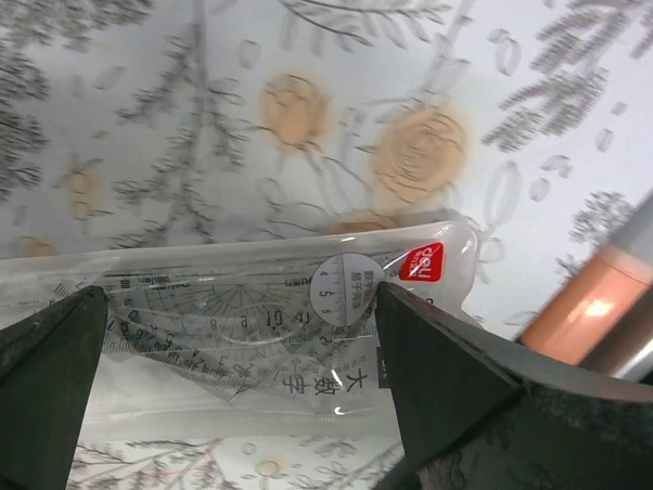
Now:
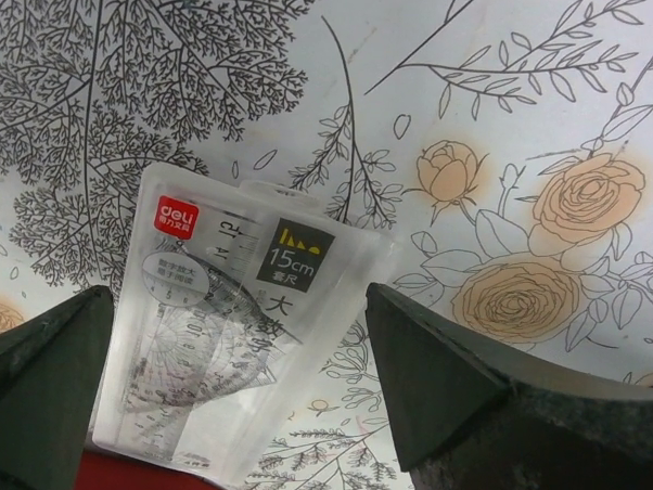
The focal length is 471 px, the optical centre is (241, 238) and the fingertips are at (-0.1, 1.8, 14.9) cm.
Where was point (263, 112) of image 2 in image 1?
[110, 21]
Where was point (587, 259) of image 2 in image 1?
[420, 220]
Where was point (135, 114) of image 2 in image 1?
out of view
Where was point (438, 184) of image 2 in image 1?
[284, 125]
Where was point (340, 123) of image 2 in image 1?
[188, 43]
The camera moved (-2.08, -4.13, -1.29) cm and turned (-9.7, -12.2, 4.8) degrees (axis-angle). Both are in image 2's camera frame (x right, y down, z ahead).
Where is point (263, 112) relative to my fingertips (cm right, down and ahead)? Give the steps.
In image 1: (110, 21)
Lens distortion: small
Without the rotation = (110, 21) rotated by (9.7, 12.2, -4.8) degrees = (184, -64)
Disparity in y = -64 − 112 = -176 px
Pixels from centre = -64 − 238 = -302 px
Depth = (focal length × move down − pixels from centre × move ahead) ÷ disparity = (471 × (-4.13) − (-302) × (-1.29)) ÷ (-176) = (-1945.23 − 389.58) ÷ (-176) = -2334.81 ÷ (-176) = 13.3 cm
Right of the camera = (x − centre x) × depth ÷ focal length = (263 − 241) × 13.3 ÷ 471 = 0.6 cm
Down from the camera = (y − centre y) × depth ÷ focal length = (112 − 238) × 13.3 ÷ 471 = -3.6 cm
From the fingertips = (right, down, depth) − fingertips = (0.6, -3.6, 13.3) − (-0.1, 1.8, 14.9) = (0.7, -5.4, -1.6) cm
Is that point where the fingertips would close? no
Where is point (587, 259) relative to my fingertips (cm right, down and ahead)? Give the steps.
In image 1: (420, 220)
Lens distortion: small
Without the rotation = (420, 220) rotated by (9.7, 12.2, -4.8) degrees = (548, 110)
Disparity in y = 110 − 259 = -149 px
Pixels from centre = 110 − 238 = -128 px
Depth = (focal length × move down − pixels from centre × move ahead) ÷ disparity = (471 × (-4.13) − (-128) × (-1.29)) ÷ (-149) = (-1945.23 − 165.12) ÷ (-149) = -2110.35 ÷ (-149) = 14.2 cm
Right of the camera ≈ 10.6 cm
Down from the camera ≈ 0.6 cm
From the fingertips = (right, down, depth) − fingertips = (10.6, 0.6, 14.2) − (-0.1, 1.8, 14.9) = (10.7, -1.2, -0.7) cm
Is that point where the fingertips would close? no
